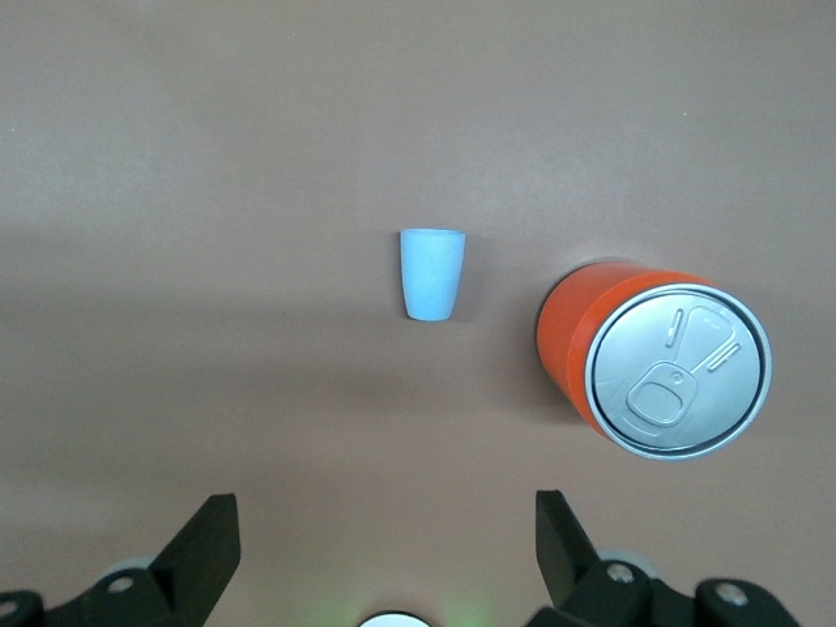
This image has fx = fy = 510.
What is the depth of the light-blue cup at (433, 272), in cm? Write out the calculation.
Actual size: about 11.0 cm
Edge pixels: (433, 229), (433, 320)
Apparent size = 320 - 229 = 91 px
Distance = focal length * actual size / apparent size = 510 * 11.0 / 91 = 61.6 cm
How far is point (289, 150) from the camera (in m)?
0.64
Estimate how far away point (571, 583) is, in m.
0.12
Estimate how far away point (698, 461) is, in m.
0.67
